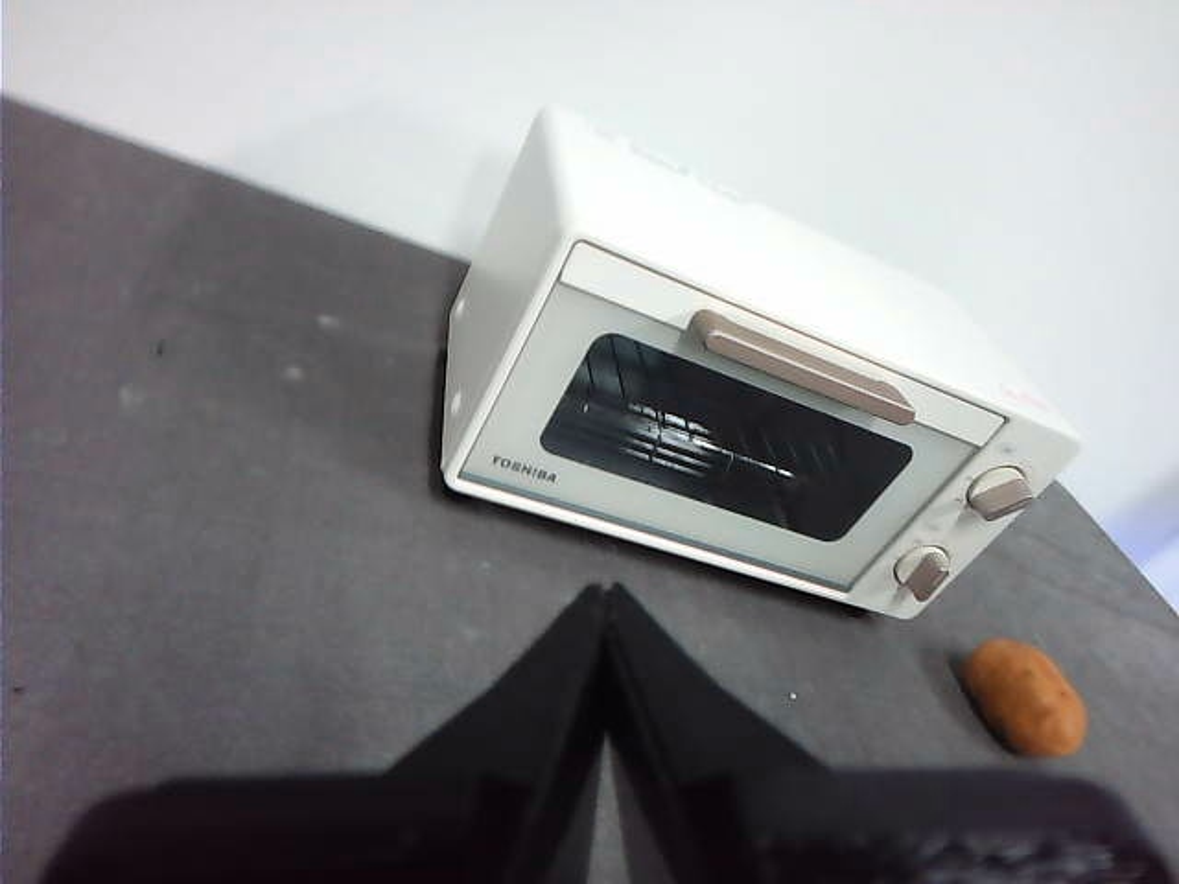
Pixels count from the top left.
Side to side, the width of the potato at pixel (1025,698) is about 2.5 inches.
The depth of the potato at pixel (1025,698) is 22.8 inches.
